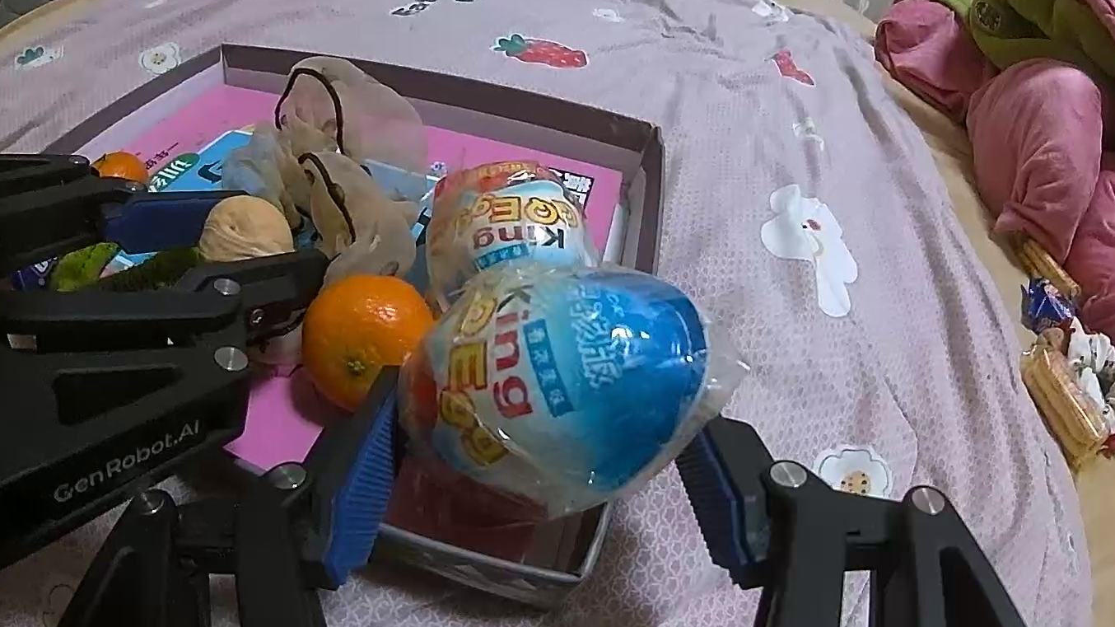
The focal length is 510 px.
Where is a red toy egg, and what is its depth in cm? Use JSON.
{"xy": [510, 230], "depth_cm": 14.1}
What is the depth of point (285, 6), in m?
0.400
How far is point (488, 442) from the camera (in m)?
0.081
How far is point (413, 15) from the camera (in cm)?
41.9
